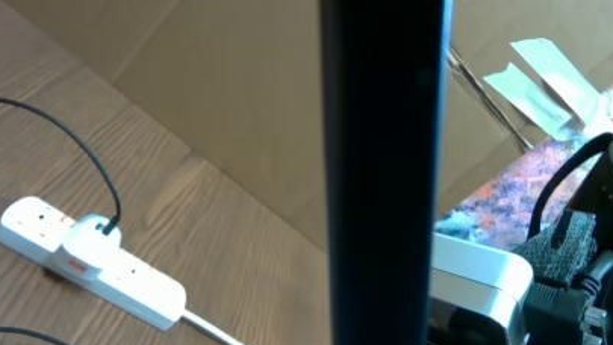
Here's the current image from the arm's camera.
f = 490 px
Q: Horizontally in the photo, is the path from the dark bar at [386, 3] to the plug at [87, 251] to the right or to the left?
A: left
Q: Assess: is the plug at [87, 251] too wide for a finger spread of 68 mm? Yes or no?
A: no
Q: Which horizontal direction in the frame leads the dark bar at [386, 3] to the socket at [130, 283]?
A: left
